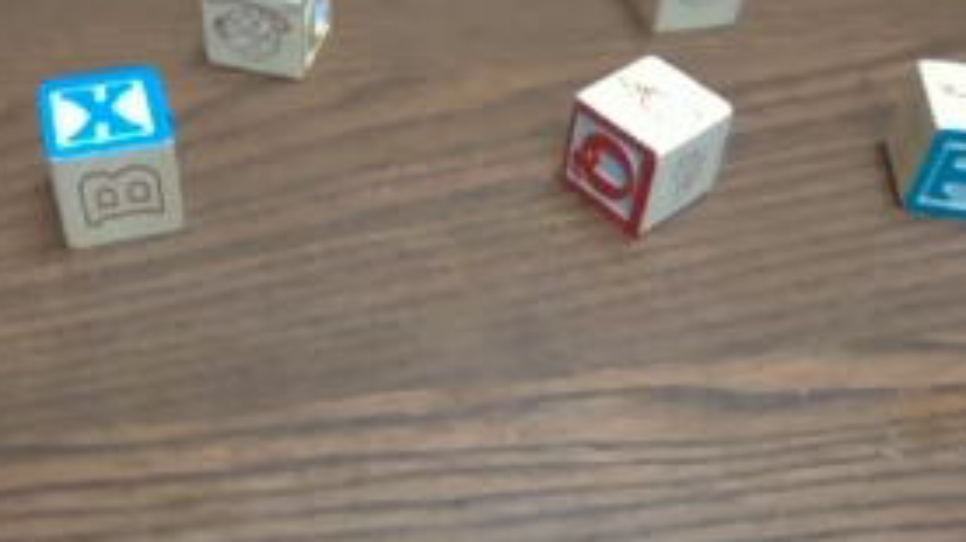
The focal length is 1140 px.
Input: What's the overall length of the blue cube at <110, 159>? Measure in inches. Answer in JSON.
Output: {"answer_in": 1.6}
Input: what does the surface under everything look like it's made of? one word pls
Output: wood
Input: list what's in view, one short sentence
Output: Five letter blocks, some cut off by the frame, on a brown wood-grain surface.
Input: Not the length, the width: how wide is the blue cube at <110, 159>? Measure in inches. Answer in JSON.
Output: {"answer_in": 1.1}
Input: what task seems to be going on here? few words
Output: maybe picking or sorting small items
